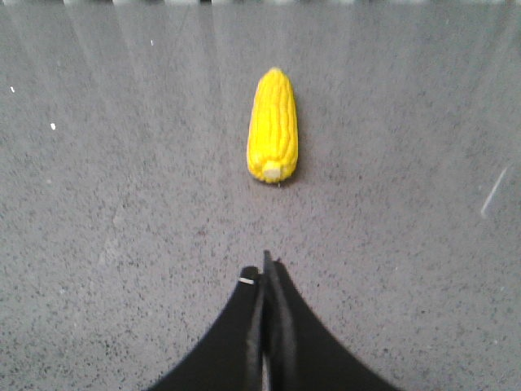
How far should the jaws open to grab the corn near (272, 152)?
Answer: About 4.7 cm across.
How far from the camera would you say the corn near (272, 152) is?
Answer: Around 37.2 cm.
